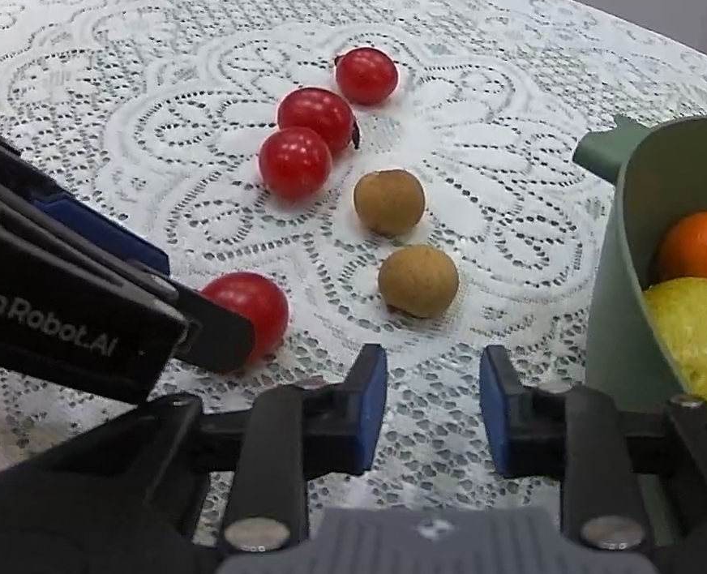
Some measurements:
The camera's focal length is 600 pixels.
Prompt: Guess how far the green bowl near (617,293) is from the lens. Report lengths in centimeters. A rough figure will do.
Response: 14

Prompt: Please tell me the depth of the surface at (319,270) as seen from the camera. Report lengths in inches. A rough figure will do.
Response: 9

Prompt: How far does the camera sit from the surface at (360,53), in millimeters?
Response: 296

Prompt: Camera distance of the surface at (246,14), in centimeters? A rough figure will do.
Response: 37

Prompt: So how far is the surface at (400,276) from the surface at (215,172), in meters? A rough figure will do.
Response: 0.10

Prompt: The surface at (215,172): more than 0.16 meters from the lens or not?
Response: Yep

